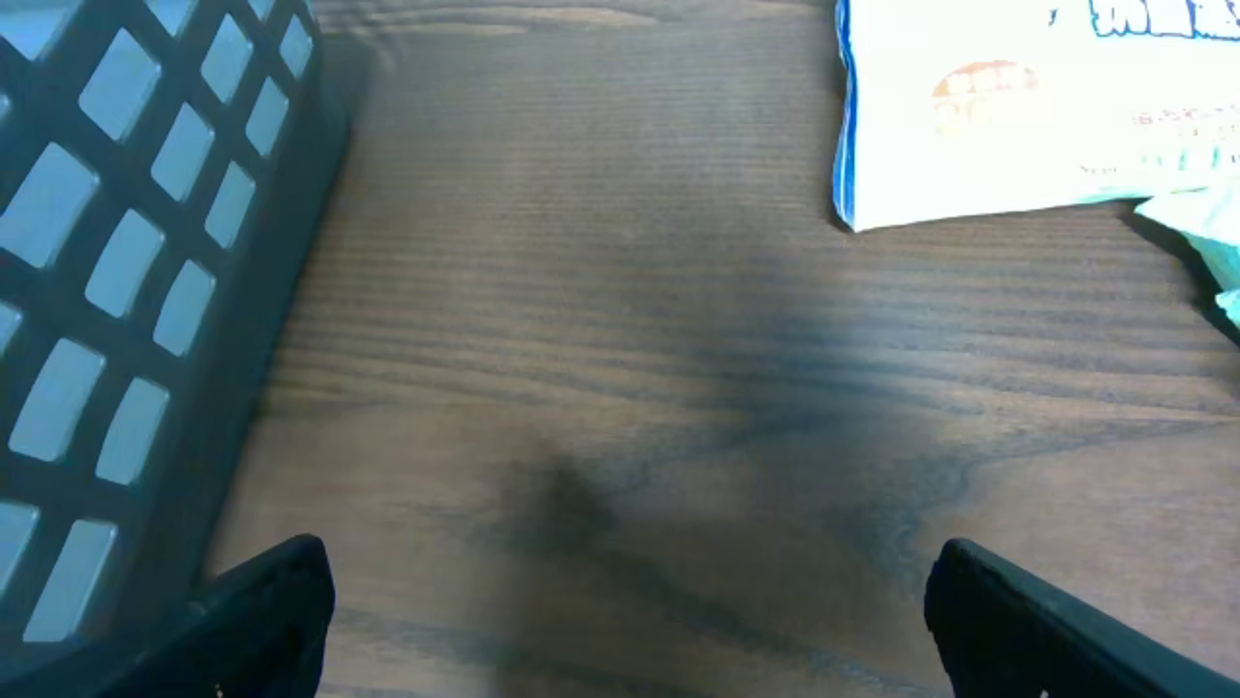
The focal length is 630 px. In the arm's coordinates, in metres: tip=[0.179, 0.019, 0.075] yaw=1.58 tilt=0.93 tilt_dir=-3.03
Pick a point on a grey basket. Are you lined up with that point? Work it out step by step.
Grey basket: pixel (175, 128)
Spot straight below the gripper: (661, 615)
Gap right in the picture ~ -0.118 m
Gap up in the picture ~ 0.111 m
Picture right, in the arm's axes = (cos(yaw), sin(yaw)) = (cos(1.58), sin(1.58)) = (-0.009, 1.000)
Picture up, in the arm's axes = (-sin(yaw), cos(yaw)) = (-1.000, -0.009)
Move = gap right * picture right + gap up * picture up = -0.118 * (-0.009, 1.000) + 0.111 * (-1.000, -0.009) = (-0.110, -0.119) m
Target = tip + move = (0.179, 0.019) + (-0.110, -0.119) = (0.069, -0.100) m
Distance to move = sqrt((-0.110)**2 + (-0.119)**2) = 0.162 m
Lined up (within 0.02 m)? 0.162 >= 0.02, so no
